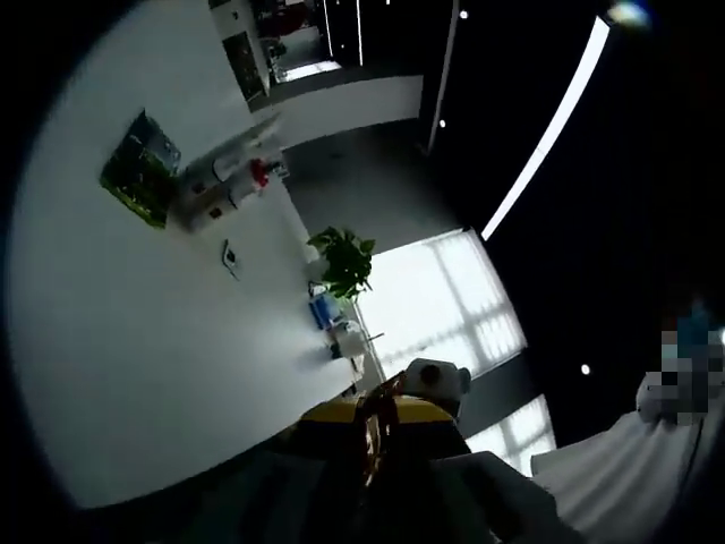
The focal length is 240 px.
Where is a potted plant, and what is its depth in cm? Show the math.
Position in the image: (346, 266)
Edge pixels: (318, 261), (371, 266)
Apparent size = √((371 - 318)² + (266 - 261)²) = 53 px
True size ≈ 27.3 cm
Distance from the camera = focal length · true size / apparent size = 240 · 27.3 / 53 = 123.6 cm
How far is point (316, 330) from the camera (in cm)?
89.6
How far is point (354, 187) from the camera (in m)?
2.86
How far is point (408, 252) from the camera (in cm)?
271.5
